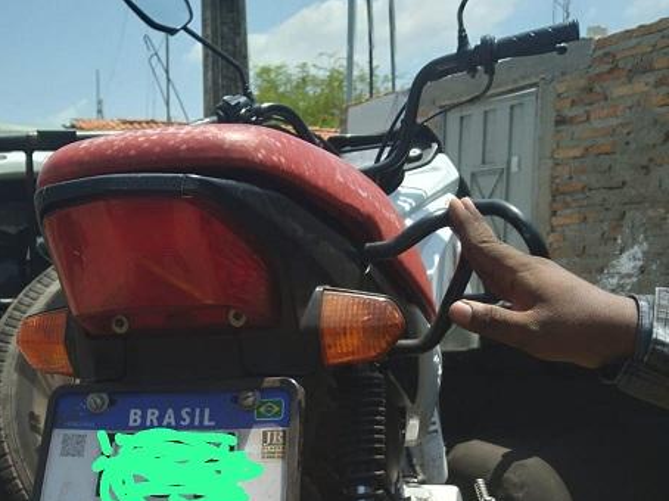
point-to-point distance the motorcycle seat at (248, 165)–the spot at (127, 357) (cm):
20
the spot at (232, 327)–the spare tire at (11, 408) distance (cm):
57
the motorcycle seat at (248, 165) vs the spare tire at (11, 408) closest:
motorcycle seat
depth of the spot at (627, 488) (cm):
182
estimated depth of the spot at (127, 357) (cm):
133
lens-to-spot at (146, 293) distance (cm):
128
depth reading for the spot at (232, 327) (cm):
130
